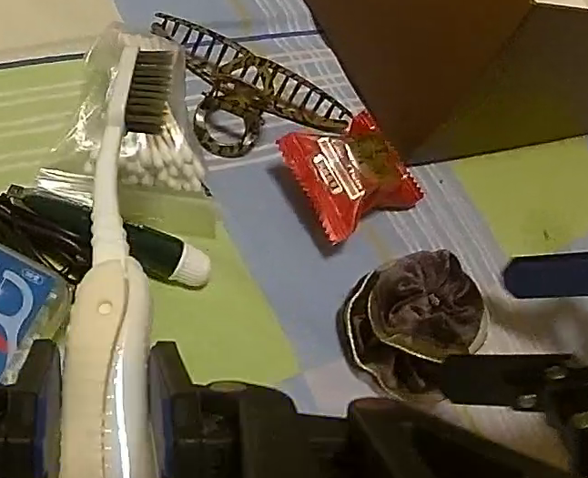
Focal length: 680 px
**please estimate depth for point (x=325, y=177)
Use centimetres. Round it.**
approximately 29 centimetres

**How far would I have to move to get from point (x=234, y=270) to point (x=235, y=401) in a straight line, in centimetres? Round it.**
approximately 17 centimetres

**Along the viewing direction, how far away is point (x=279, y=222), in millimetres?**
approximately 298 millimetres

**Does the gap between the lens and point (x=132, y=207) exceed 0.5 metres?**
no

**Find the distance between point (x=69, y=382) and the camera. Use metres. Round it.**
approximately 0.13 metres

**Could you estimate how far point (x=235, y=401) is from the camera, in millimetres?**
approximately 104 millimetres

